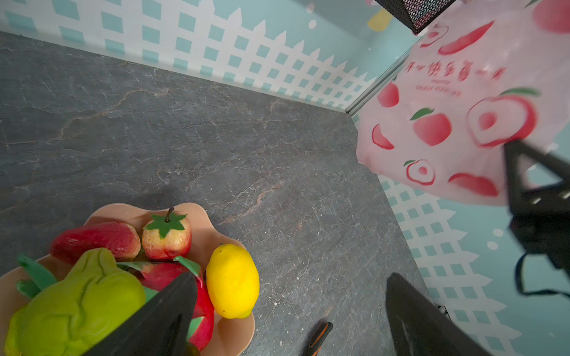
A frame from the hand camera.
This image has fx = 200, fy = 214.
Prompt: Which sideways nudge to the lemon is the risky one with the red fruit located at (x=115, y=236) nearby, right or left from the camera's view?
Response: left

Prompt: To grab the red fruit located at (x=115, y=236) from the side while staying clear of the lemon, approach from its right or left side, camera's view?
Response: left

